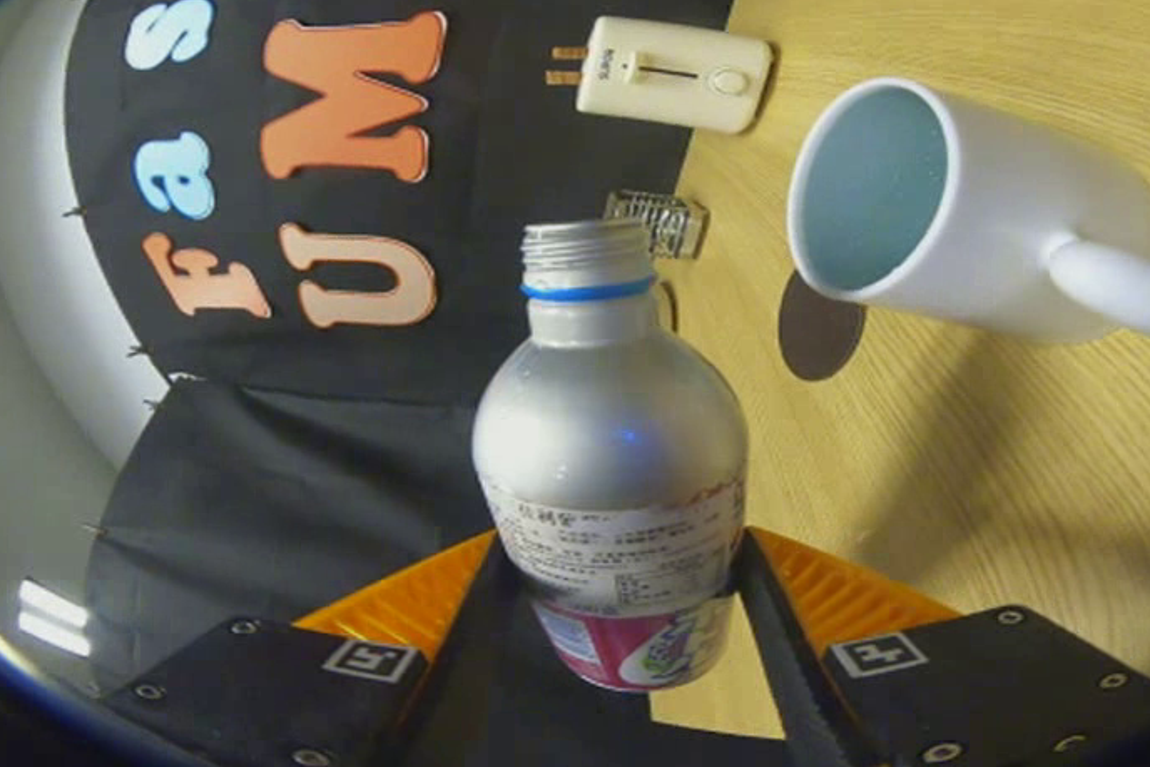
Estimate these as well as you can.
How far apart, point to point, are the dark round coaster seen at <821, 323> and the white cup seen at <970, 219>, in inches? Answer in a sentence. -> As the crow flies, the dark round coaster seen at <821, 323> to the white cup seen at <970, 219> is 9.3 in.
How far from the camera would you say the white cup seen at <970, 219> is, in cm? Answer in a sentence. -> From the lens, the white cup seen at <970, 219> is about 10.1 cm away.
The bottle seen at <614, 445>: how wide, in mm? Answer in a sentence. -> To grasp the bottle seen at <614, 445>, the gripper must open about 56 mm.
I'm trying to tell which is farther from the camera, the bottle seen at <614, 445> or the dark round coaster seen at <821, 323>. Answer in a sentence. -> Seen from the camera, of the bottle seen at <614, 445> and the dark round coaster seen at <821, 323> the further one is the dark round coaster.
